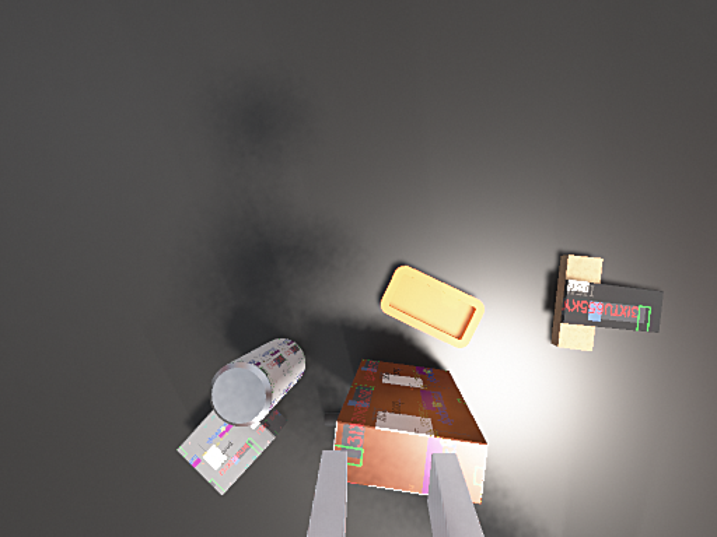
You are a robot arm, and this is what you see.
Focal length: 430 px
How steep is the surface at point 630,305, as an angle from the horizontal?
Roughly 17°.
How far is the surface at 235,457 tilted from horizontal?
Roughly 0°.
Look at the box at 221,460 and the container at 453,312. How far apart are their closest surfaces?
Roughly 16 cm.
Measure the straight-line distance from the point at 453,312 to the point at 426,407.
Roughly 15 cm.
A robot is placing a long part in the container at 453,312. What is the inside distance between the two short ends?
Roughly 8 cm.
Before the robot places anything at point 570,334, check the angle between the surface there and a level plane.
Roughly 0°.
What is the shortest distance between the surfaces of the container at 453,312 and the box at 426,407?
Roughly 3 cm.
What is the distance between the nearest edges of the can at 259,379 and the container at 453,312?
Roughly 10 cm.
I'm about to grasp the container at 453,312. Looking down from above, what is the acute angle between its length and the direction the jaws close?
Roughly 24°.
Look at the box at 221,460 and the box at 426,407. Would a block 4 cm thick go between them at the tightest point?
Yep.
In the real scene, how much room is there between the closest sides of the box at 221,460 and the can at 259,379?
Roughly 2 cm.
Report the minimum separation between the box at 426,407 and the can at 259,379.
Roughly 6 cm.
